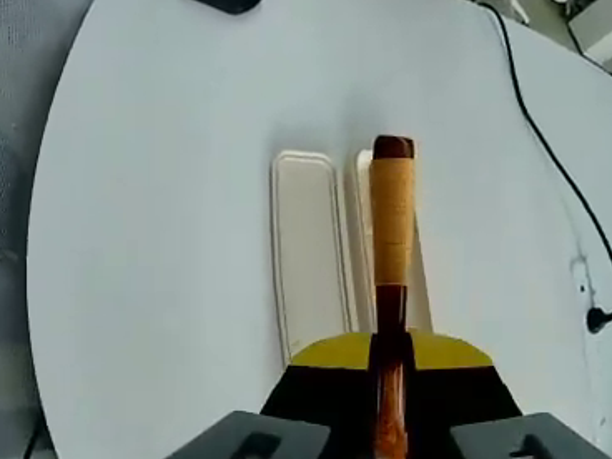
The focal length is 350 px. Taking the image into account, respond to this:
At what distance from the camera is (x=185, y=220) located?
0.255 metres

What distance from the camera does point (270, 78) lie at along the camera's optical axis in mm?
304

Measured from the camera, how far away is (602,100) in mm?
539

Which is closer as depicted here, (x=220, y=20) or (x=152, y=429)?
(x=152, y=429)

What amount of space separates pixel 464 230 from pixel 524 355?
0.516 ft

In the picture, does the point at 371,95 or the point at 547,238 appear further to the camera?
the point at 547,238

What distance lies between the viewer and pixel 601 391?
0.330m

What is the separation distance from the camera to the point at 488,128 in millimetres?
375

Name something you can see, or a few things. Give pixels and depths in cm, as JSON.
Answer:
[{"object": "open case", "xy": [306, 246], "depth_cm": 27.5}, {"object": "wooden utensil", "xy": [391, 286], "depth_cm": 12.0}, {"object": "white bench", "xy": [167, 170], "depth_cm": 25.9}]

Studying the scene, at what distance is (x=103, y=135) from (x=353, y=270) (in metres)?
0.232

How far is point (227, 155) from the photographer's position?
10.86 inches

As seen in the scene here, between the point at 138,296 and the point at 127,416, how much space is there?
9.1cm

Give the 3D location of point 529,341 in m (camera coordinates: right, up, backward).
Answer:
(0.233, -0.133, -0.316)

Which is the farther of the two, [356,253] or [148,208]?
[356,253]

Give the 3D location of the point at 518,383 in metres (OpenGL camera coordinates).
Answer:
(0.209, -0.173, -0.299)

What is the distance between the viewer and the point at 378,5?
37.5 cm

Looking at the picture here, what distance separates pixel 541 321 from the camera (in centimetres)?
32.7

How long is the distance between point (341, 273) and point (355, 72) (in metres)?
0.205
